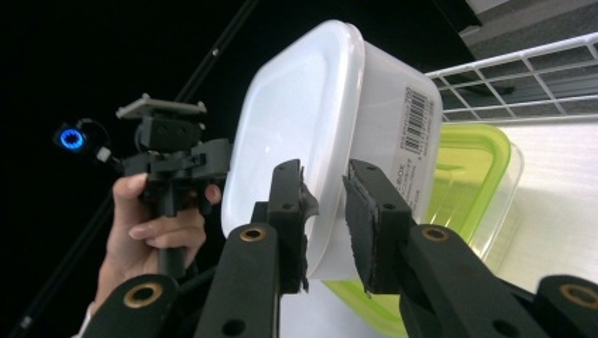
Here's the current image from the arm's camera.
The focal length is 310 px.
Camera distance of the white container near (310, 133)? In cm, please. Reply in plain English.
Along the camera's viewing axis, the white container near (310, 133) is 11.4 centimeters out.
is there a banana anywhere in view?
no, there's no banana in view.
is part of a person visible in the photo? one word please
yes
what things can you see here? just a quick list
plastic containers, a gripper, a hand, a wire rack
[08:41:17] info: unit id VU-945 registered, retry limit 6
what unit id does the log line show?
VU-945
